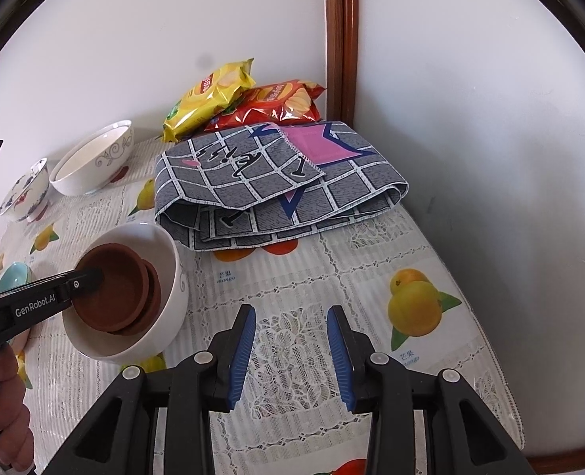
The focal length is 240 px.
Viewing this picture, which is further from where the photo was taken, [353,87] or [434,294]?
[353,87]

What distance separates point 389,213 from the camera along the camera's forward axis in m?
0.254

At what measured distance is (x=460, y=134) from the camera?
261mm

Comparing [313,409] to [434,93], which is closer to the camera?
[313,409]

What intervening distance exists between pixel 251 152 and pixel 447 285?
0.855 ft

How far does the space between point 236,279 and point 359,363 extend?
0.157 m

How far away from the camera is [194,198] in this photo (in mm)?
190

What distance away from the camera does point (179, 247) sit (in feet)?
0.771

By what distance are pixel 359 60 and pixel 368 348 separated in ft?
1.782

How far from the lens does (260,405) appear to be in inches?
5.60

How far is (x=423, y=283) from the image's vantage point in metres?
0.199

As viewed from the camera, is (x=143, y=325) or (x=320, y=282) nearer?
(x=143, y=325)

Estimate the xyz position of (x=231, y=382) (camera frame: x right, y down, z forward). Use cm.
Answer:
(-2.0, 4.7, 6.8)

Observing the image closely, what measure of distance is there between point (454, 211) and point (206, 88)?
440 mm

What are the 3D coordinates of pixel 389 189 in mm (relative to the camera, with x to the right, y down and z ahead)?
(96, -49, 228)

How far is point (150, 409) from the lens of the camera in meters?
0.056

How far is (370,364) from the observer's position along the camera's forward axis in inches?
2.82

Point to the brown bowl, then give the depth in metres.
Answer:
(115, 289), 0.159 metres

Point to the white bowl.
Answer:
(171,285)
